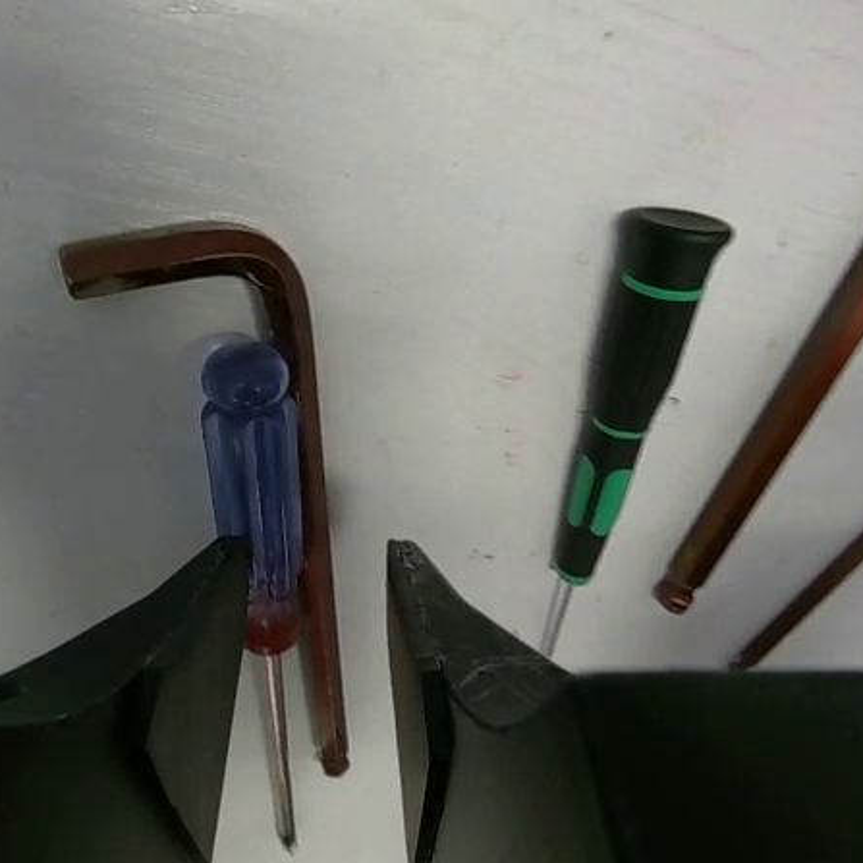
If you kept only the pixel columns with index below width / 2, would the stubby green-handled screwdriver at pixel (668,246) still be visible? no
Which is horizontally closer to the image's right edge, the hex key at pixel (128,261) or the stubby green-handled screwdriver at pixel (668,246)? the stubby green-handled screwdriver
